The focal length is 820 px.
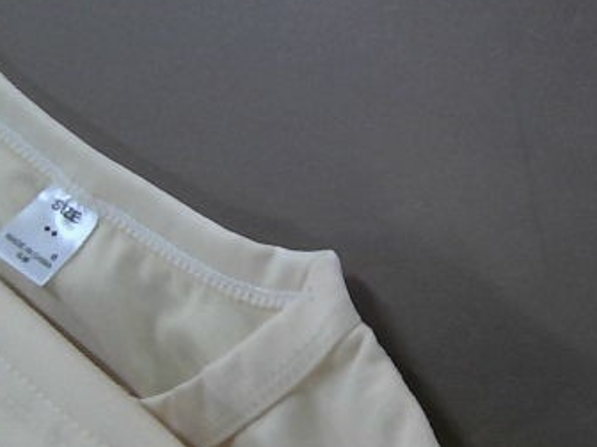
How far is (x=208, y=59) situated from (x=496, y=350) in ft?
0.370

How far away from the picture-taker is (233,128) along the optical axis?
23.0 centimetres

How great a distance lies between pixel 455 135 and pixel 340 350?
6.1 cm

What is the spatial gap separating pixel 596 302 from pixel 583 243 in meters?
0.014

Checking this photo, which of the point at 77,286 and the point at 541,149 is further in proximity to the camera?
the point at 77,286

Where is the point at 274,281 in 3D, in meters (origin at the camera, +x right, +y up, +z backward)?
(-0.006, -0.015, -0.215)

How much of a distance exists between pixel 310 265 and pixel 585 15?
9.1cm

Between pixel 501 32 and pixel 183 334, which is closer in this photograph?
pixel 501 32

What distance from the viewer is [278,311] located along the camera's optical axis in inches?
8.35

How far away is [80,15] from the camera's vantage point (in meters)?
0.254

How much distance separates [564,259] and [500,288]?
0.055 feet

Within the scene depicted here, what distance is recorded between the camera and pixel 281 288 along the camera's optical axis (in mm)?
213

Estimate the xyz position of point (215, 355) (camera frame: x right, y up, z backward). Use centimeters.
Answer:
(-2.2, -3.5, -21.9)

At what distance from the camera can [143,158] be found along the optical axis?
0.241m

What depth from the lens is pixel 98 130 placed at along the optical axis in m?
0.248

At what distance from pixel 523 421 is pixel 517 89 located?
8.1cm

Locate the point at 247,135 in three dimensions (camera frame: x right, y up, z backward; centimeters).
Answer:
(-1.3, 2.4, -22.8)

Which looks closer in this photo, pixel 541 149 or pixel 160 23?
pixel 541 149

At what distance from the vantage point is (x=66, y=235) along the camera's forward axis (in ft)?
0.803

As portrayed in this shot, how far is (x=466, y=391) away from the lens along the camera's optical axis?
0.197 m

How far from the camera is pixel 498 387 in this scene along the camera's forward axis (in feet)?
0.637
